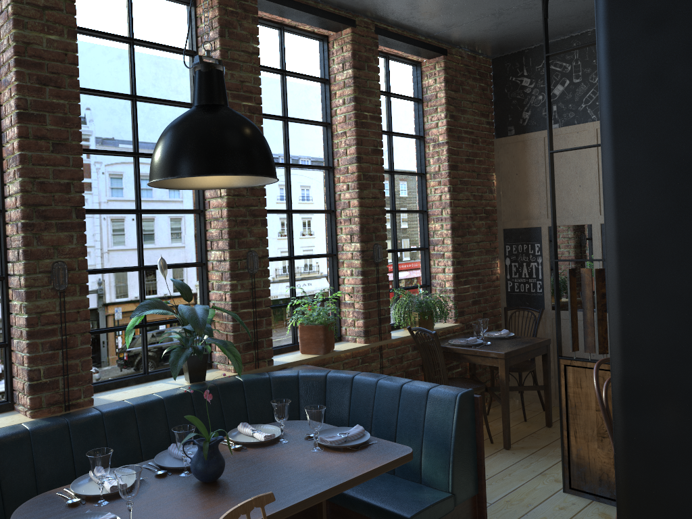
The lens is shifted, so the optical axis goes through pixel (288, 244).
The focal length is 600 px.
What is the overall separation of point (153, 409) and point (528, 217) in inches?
158

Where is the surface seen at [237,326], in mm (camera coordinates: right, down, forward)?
(-320, 507, 3688)

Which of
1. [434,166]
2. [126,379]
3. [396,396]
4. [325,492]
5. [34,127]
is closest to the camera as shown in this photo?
[325,492]

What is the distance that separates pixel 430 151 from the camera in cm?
543

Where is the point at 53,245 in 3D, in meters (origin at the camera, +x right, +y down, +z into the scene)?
(-1.17, 0.01, 2.96)

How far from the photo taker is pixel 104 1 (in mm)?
3474

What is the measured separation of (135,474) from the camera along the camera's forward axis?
2.01 metres

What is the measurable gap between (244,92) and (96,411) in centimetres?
209

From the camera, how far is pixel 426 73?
5437 mm

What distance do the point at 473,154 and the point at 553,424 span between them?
2460 mm

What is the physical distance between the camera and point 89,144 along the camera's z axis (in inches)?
133

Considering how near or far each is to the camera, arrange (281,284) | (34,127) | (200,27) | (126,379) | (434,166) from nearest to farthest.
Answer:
(34,127), (126,379), (200,27), (281,284), (434,166)

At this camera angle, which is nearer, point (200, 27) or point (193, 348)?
point (193, 348)

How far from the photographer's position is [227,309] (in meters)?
3.70

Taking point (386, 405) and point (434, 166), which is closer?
point (386, 405)

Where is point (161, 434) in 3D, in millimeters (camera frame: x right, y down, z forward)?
(-661, 986, 3080)

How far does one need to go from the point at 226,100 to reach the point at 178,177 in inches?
17.0

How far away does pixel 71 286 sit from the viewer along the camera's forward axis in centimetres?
301

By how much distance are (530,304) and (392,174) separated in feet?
6.07

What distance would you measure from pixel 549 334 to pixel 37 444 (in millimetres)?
4484

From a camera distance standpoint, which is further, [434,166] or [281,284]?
[434,166]

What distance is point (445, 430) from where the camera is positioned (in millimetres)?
2937

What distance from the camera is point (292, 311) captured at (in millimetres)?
4382
